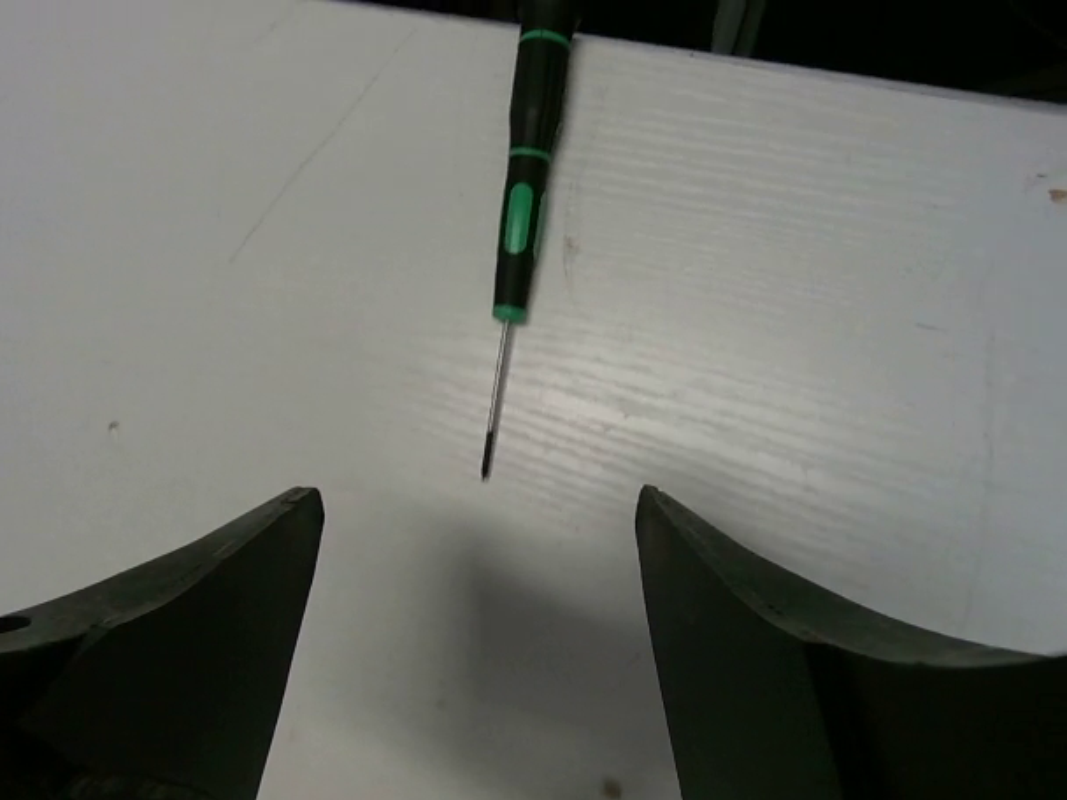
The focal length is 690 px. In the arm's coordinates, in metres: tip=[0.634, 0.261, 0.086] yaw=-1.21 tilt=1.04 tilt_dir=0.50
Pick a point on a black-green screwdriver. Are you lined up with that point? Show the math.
Black-green screwdriver: at (527, 193)
Spot straight below the gripper: (532, 513)
Offset right in the image: about 0.001 m
Offset up in the image: about 0.095 m
Image right, in the arm's axes = (cos(yaw), sin(yaw)) = (cos(-1.21), sin(-1.21)) = (0.353, -0.936)
Image up, in the arm's axes = (-sin(yaw), cos(yaw)) = (0.936, 0.353)
Move = offset right * image right + offset up * image up = 0.001 * (0.353, -0.936) + 0.095 * (0.936, 0.353) = (0.089, 0.033) m
Goal = tip + move = (0.634, 0.261) + (0.089, 0.033) = (0.723, 0.294) m
Length of the move = sqrt(0.089^2 + 0.033^2) = 0.095 m
Lined up (within 0.02 m)? 0.095 >= 0.02, so no
